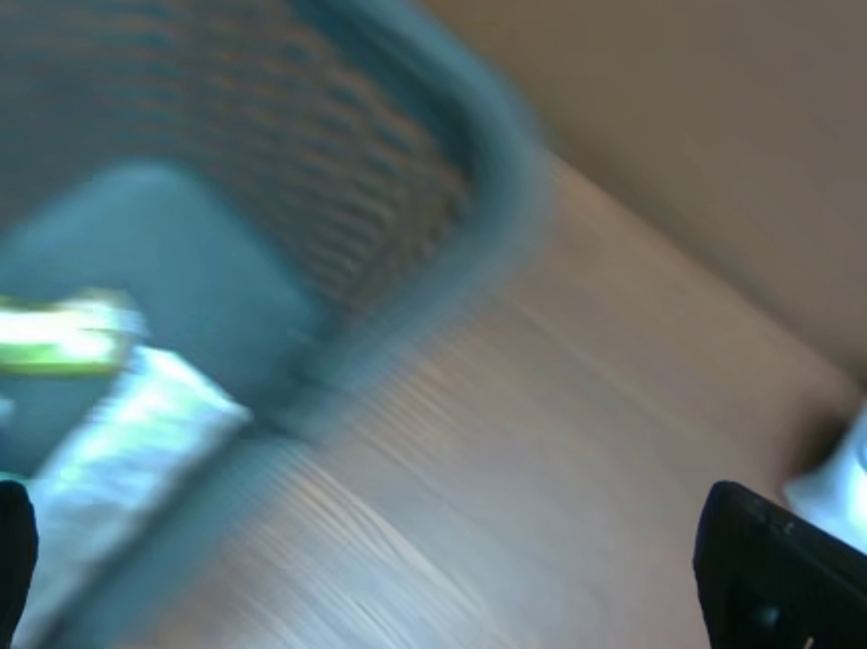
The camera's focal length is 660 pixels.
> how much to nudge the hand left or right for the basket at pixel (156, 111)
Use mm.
Something like 143 millimeters left.
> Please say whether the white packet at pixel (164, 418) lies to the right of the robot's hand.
Nope
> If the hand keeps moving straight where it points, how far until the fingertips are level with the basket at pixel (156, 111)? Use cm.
Around 40.8 centimeters to go.
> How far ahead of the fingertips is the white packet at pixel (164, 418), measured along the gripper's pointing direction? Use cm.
Roughly 26.8 centimeters.
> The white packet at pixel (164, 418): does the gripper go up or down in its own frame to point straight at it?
It's down.
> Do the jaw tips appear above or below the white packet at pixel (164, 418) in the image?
The jaw tips appear below the white packet at pixel (164, 418) in the image.
